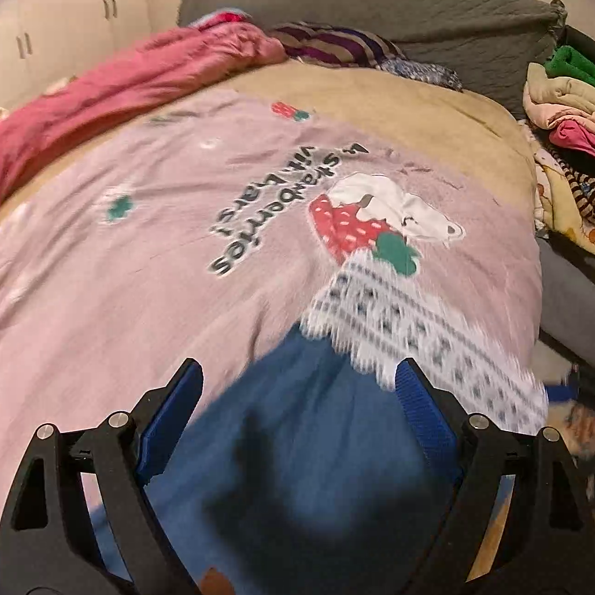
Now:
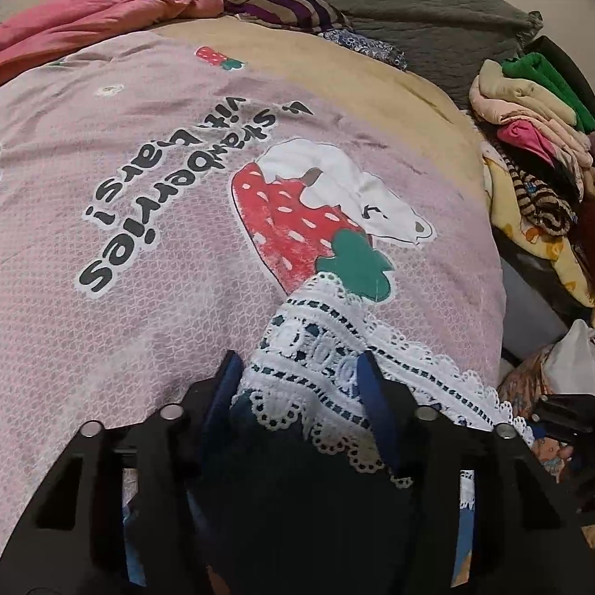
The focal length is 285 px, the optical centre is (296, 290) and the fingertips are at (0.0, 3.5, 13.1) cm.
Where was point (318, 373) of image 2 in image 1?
[351, 306]
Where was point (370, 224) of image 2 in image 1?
[407, 229]
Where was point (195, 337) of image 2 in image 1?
[286, 295]
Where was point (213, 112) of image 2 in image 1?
[293, 159]
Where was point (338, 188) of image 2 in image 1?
[385, 206]
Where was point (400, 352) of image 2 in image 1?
[419, 300]
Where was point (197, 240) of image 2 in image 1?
[287, 242]
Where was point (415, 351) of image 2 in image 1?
[431, 301]
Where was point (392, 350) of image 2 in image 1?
[414, 297]
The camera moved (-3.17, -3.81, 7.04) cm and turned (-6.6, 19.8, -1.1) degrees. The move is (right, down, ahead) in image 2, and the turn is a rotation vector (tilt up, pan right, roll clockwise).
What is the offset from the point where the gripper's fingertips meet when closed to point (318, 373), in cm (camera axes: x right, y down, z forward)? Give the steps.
Same point in image 1: (351, 306)
Lens distortion: small
Without the rotation = (351, 306) rotated by (6.6, -19.8, 1.1) degrees = (251, 273)
Disparity in y = 273 - 373 = -100 px
Pixels from centre = 273 - 290 = -17 px
Depth = (focal length × move down - pixels from centre × move ahead) / disparity = (285 × (-3.81) - (-17) × 7.04) / (-100) = (-1085.85 - (-119.68)) / (-100) = -966.17 / (-100) = 9.7 cm
Right of the camera ≈ 0.8 cm
Down from the camera ≈ 3.0 cm
From the fingertips = (right, down, depth) - fingertips = (0.8, 3.0, 9.7) - (0.0, 3.5, 13.1) = (0.8, -0.5, -3.4) cm
Between the fingers? maybe
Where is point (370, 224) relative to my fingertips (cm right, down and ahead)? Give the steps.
Same point in image 1: (407, 229)
Lens distortion: too large to triangulate
Depth by eye ≈ 17.2 cm
Right of the camera ≈ 4.7 cm
Down from the camera ≈ -4.2 cm
From the fingertips = (right, down, depth) - fingertips = (4.7, -4.2, 17.2) - (0.0, 3.5, 13.1) = (4.7, -7.7, 4.1) cm
Between the fingers? no
